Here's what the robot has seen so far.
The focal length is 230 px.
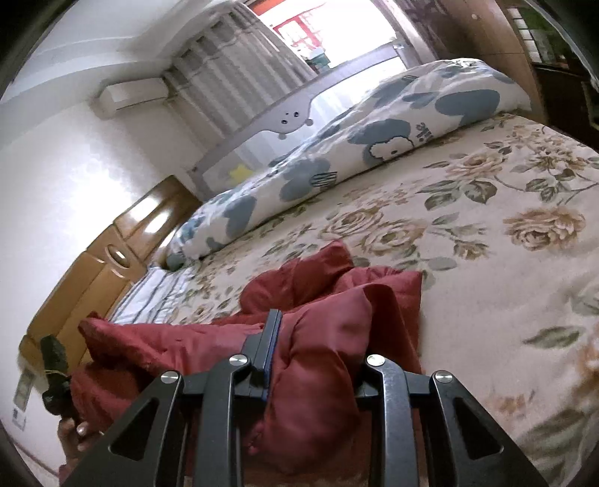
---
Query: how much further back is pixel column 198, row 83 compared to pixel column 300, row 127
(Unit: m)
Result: About 0.24 m.
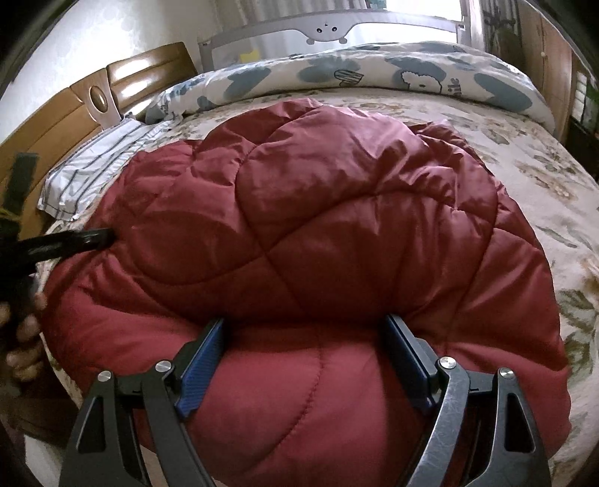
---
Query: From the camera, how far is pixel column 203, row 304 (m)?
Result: About 0.12 m.
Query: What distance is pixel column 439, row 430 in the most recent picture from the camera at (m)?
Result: About 0.04 m.
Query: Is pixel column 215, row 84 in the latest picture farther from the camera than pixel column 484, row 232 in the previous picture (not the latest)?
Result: Yes.
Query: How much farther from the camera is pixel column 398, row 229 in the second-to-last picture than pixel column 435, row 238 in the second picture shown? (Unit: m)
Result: 0.32 m.
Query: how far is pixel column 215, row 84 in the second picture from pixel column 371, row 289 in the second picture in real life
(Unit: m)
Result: About 1.05 m.
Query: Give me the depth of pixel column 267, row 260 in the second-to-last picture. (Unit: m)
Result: About 0.67 m.
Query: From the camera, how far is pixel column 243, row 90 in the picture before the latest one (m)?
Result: About 1.56 m.
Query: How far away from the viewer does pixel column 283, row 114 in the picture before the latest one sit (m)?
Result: About 1.25 m.
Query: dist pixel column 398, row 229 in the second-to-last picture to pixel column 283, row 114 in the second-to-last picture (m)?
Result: About 1.20 m.
